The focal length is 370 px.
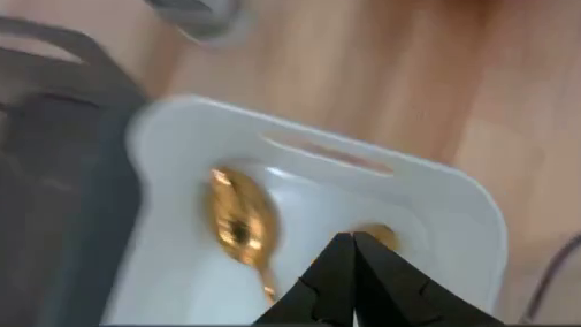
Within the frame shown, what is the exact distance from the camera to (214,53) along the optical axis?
0.802 feet

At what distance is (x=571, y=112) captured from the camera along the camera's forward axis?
0.641ft

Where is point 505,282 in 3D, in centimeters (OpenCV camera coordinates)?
(11.4, 6.3, 18.3)

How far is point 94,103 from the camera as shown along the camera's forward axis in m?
0.253

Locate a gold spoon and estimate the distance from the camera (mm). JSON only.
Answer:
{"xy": [239, 233], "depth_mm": 195}

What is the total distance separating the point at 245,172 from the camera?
21.7cm

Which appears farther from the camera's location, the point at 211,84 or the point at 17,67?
the point at 17,67

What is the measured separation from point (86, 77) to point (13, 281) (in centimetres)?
13.5

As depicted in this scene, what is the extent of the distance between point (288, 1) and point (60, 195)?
188 mm

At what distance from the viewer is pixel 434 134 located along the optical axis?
20.8 cm

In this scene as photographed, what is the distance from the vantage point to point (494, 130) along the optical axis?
0.202 metres

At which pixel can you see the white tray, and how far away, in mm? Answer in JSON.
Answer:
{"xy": [296, 181], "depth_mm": 213}

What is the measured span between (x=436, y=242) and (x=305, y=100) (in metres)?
0.111

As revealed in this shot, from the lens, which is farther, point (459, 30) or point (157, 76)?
point (157, 76)

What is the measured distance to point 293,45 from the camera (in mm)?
235

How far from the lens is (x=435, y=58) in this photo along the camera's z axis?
0.712ft

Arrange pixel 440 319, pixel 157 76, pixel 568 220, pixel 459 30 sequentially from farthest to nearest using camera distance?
pixel 157 76, pixel 459 30, pixel 568 220, pixel 440 319

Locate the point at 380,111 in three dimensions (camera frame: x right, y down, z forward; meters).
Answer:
(0.053, -0.030, 0.216)

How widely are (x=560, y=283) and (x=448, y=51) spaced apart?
143 mm
